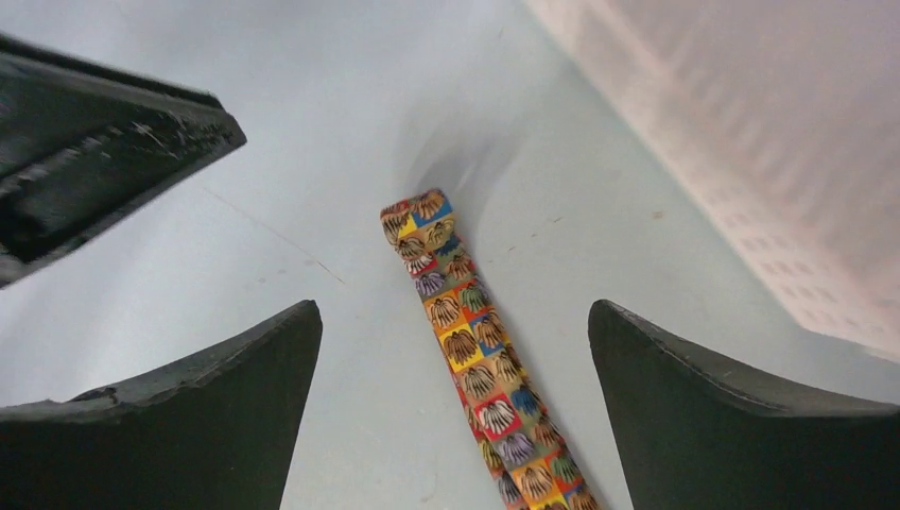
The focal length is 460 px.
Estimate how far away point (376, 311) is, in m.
0.28
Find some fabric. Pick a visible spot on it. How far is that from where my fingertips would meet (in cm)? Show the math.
Where the fingertips would meet: at (451, 310), depth ~ 14.9 cm
Fabric: at (533, 468), depth ~ 25.6 cm
Forward = object depth - fingertip depth = 25.6 - 14.9 = 10.7 cm
Right of the fingertips ~ 4.5 cm
Down from the fingertips ~ 10.1 cm
Distance = sqrt(forward**2 + right**2 + down**2) = sqrt(10.7**2 + 4.5**2 + 10.1**2) = 15.4 cm
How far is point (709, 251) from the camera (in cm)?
25.7
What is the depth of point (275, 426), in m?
0.11
